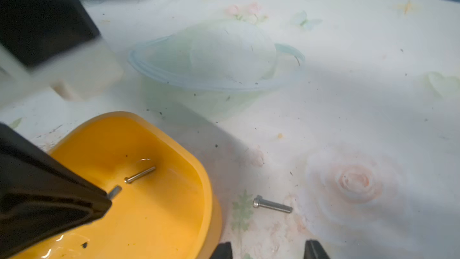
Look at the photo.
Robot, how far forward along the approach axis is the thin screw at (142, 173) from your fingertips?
approximately 12.8 cm
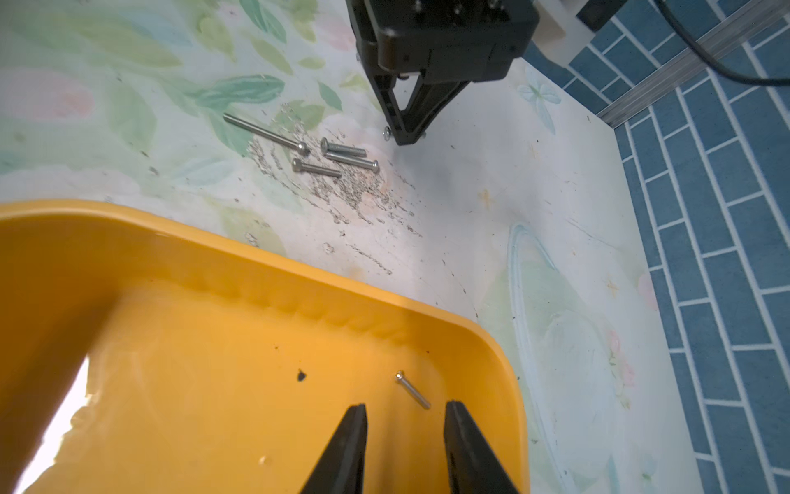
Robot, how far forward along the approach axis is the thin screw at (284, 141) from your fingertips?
approximately 16.1 cm
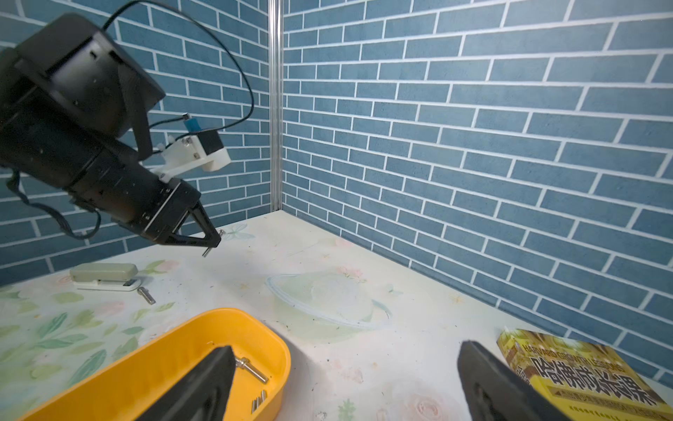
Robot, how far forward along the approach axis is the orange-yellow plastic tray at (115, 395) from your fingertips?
approximately 9.0 cm
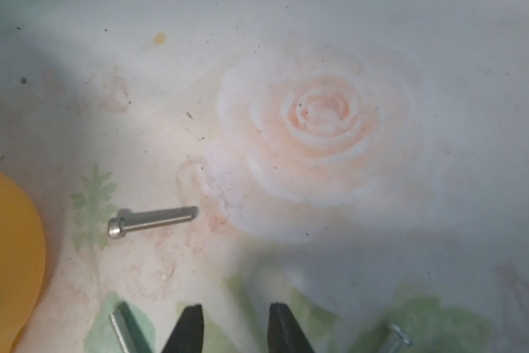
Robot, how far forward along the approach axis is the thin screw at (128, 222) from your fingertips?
approximately 4.0 cm
